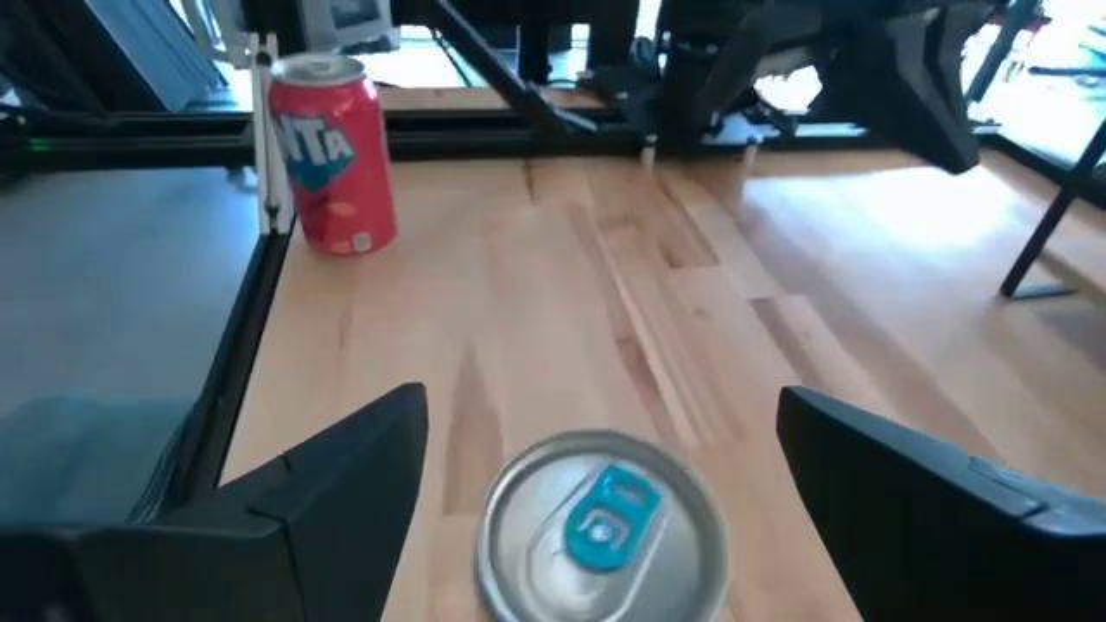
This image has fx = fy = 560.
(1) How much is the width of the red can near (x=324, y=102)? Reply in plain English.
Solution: About 6.3 cm across.
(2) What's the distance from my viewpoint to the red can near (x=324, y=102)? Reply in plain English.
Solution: Roughly 32.7 cm from the viewpoint.
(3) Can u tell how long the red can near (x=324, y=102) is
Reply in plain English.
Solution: 12.9 cm.
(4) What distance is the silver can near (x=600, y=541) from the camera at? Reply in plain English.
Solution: Roughly 11.5 cm.
